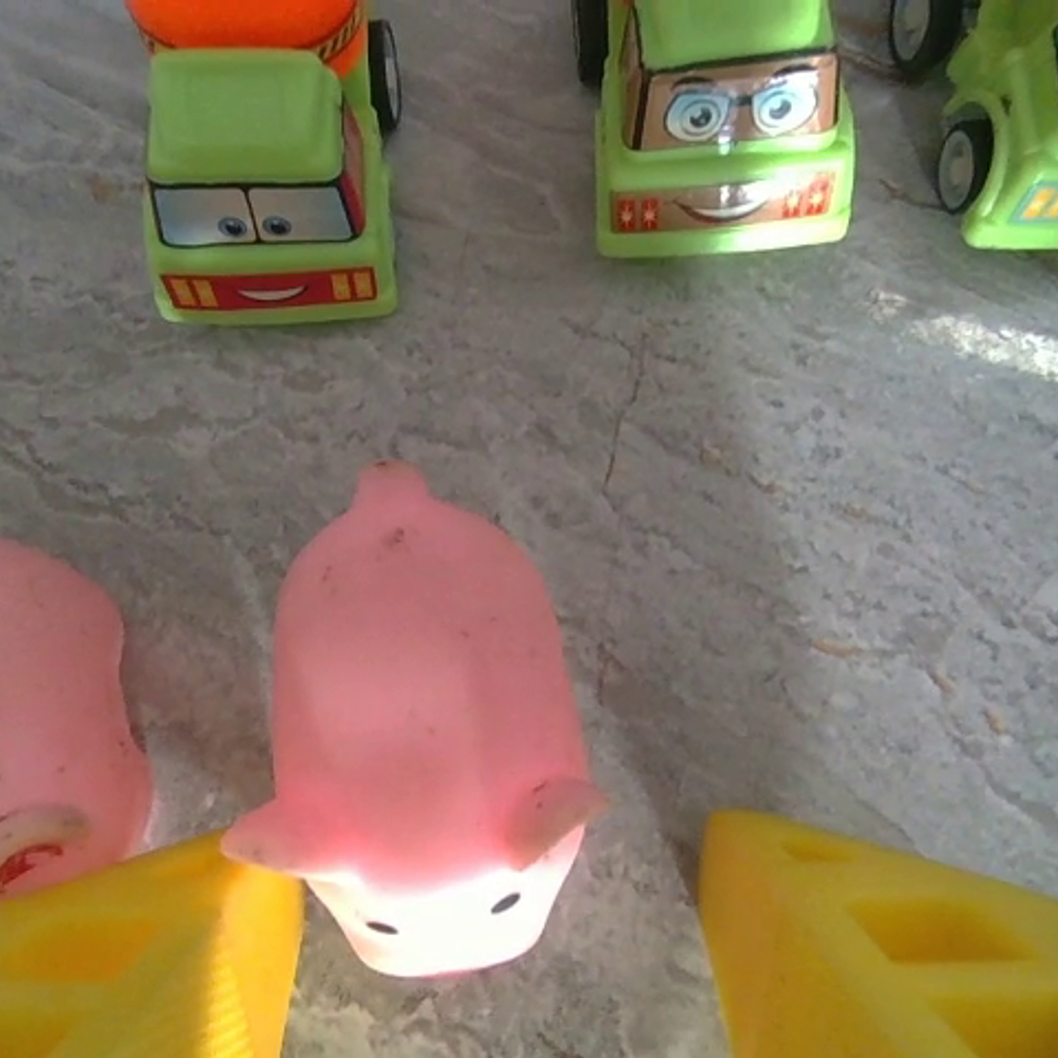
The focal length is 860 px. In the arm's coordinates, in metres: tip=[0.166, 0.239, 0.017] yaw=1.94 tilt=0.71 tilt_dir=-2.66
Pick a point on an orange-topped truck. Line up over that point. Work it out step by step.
Orange-topped truck: pixel (274, 98)
Where the gripper would land: (504, 855)
Gap right in the image ≈ -0.019 m
Gap up in the image ≈ 0.076 m
Image right, in the arm's axes = (cos(yaw), sin(yaw)) = (cos(1.94), sin(1.94)) = (-0.361, 0.933)
Image up, in the arm's axes = (-sin(yaw), cos(yaw)) = (-0.933, -0.361)
Move = gap right × image right + gap up × image up = -0.019 × (-0.361, 0.933) + 0.076 × (-0.933, -0.361) = (-0.064, -0.045) m
New position = tip + move = (0.166, 0.239) + (-0.064, -0.045) = (0.102, 0.194) m
Length of the move = √((-0.064)² + (-0.045)²) = 0.078 m
Lined up before the move (within 0.02 m)? 0.078 ≥ 0.02, so no
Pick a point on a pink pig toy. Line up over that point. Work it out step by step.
Pink pig toy: pixel (430, 810)
Where the gripper would land: (504, 855)
Gap right in the image ≈ -0.004 m
Gap up in the image ≈ 0.006 m
Image right, in the arm's axes = (cos(yaw), sin(yaw)) = (cos(1.94), sin(1.94)) = (-0.361, 0.933)
Image up, in the arm's axes = (-sin(yaw), cos(yaw)) = (-0.933, -0.361)
Move = gap right × image right + gap up × image up = -0.004 × (-0.361, 0.933) + 0.006 × (-0.933, -0.361) = (-0.004, -0.006) m
New position = tip + move = (0.166, 0.239) + (-0.004, -0.006) = (0.162, 0.233) m
Length of the move = √((-0.004)² + (-0.006)²) = 0.007 m
Lined up before the move (within 0.02 m)? 0.007 < 0.02, so yes
